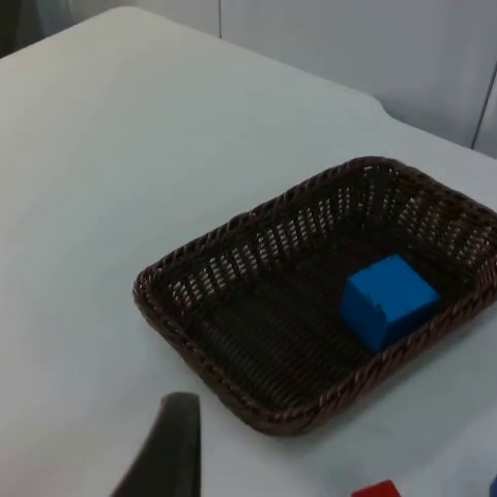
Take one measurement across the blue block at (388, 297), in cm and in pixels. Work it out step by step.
True size ~ 6.7 cm
Opposite edges: (352, 330), (416, 274)
Size in pixels = sqrt((416 - 352)**2 + (330 - 274)**2) = 85 px
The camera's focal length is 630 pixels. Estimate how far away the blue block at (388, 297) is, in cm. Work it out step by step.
Distance = focal length * true size / size in pixels = 630 * 6.7 / 85 = 49.7 cm
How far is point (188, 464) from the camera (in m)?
0.088
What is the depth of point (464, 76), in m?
0.706
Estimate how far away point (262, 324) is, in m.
0.541
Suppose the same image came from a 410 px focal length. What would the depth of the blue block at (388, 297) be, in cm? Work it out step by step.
Distance = focal length * true size / size in pixels = 410 * 6.7 / 85 = 32.3 cm
